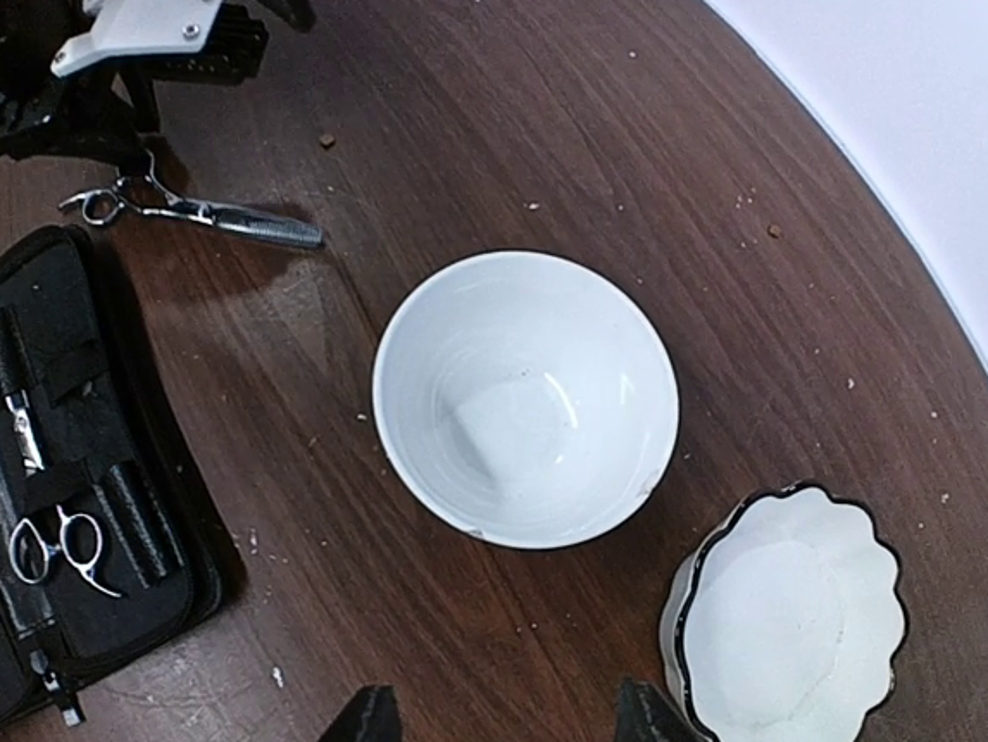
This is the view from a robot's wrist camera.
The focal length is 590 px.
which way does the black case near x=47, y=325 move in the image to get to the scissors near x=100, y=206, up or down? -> up
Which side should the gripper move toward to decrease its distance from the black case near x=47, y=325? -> left
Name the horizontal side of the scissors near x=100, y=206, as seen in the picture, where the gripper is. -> right
